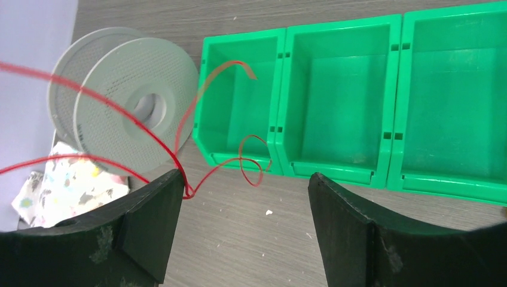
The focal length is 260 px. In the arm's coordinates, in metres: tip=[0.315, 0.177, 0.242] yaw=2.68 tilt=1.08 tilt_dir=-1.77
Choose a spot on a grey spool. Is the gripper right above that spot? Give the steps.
Grey spool: at (146, 68)
Spot straight below the gripper: (320, 181)
Error right in the image ≈ -0.183 m
Error up in the image ≈ 0.143 m
Image right, in the arm's axes = (cos(yaw), sin(yaw)) = (cos(2.68), sin(2.68)) = (-0.895, 0.445)
Image up, in the arm's axes = (-sin(yaw), cos(yaw)) = (-0.445, -0.895)
Move = error right × image right + error up × image up = -0.183 × (-0.895, 0.445) + 0.143 × (-0.445, -0.895) = (0.100, -0.209) m
Target = tip + move = (0.315, 0.177) + (0.100, -0.209) = (0.415, -0.032) m
Length of the move = √(0.100² + (-0.209)²) = 0.232 m
Lined up (within 0.02 m)? 0.232 ≥ 0.02, so no
